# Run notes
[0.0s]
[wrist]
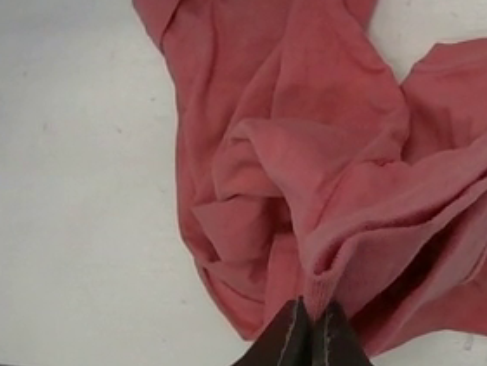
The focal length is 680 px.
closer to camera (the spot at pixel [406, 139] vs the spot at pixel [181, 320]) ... The spot at pixel [406, 139].
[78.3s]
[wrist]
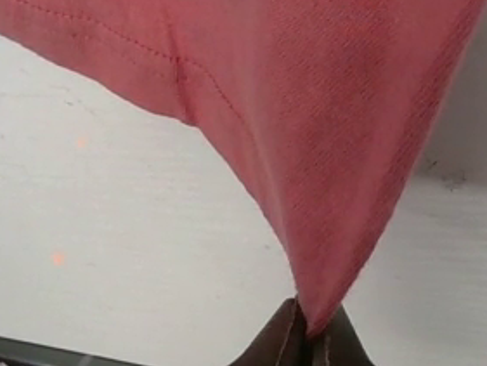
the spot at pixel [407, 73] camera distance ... 5.1 inches.
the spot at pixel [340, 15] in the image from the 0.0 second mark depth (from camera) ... 17.2 inches.
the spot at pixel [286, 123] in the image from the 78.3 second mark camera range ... 5.3 inches.
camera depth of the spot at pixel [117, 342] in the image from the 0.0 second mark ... 22.1 inches.
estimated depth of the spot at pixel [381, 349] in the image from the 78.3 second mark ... 8.5 inches.
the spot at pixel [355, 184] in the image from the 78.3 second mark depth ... 5.2 inches.
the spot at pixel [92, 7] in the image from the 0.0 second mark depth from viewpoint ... 21.3 inches.
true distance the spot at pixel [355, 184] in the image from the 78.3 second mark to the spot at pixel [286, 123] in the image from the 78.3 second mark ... 0.7 inches.
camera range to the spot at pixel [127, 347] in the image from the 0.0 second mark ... 22.0 inches.
